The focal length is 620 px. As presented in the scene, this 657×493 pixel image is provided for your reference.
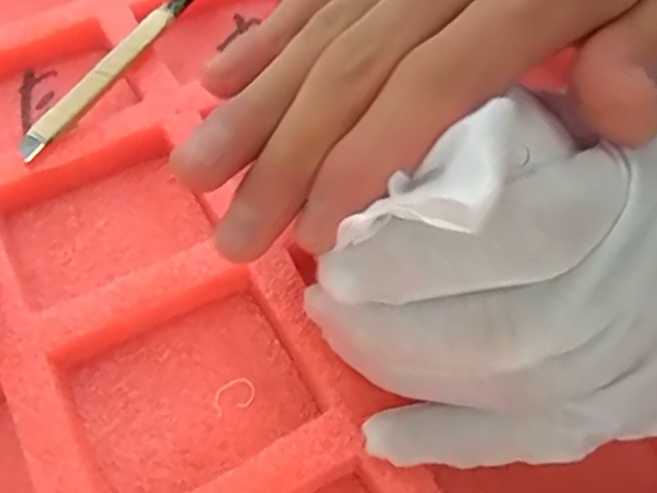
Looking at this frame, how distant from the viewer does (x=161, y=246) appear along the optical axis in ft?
0.71

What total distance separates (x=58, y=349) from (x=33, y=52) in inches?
5.56

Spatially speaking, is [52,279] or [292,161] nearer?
[292,161]

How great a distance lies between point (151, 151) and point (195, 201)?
0.03 metres

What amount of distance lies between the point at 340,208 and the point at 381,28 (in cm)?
4.2

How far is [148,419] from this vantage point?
180mm

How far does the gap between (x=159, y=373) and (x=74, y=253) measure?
0.06 m

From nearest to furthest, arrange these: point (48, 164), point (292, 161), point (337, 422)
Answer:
point (292, 161) < point (337, 422) < point (48, 164)

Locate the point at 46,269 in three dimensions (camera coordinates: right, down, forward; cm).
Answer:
(-9.7, 0.8, 20.8)

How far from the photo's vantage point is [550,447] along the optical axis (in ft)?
0.50

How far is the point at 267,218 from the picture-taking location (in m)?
0.14

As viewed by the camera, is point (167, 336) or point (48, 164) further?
point (48, 164)

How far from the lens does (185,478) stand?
6.72 inches

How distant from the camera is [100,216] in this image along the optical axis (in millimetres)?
222

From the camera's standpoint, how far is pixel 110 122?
229 mm

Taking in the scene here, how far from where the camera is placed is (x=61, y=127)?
0.22 metres

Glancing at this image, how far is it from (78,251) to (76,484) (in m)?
0.09

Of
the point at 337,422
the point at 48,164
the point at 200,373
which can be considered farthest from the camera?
the point at 48,164

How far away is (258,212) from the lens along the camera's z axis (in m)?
0.14

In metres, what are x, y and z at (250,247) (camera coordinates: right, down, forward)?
(-0.019, 0.001, 0.145)

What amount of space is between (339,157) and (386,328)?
40mm

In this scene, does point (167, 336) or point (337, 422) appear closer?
point (337, 422)

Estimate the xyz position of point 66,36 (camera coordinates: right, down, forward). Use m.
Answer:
(-0.109, -0.086, 0.259)
